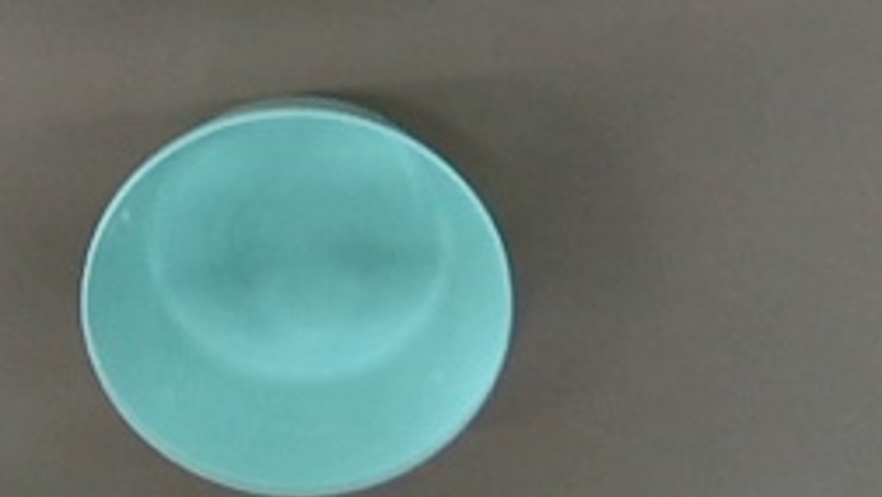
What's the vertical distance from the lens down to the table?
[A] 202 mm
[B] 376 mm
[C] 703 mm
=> [B]
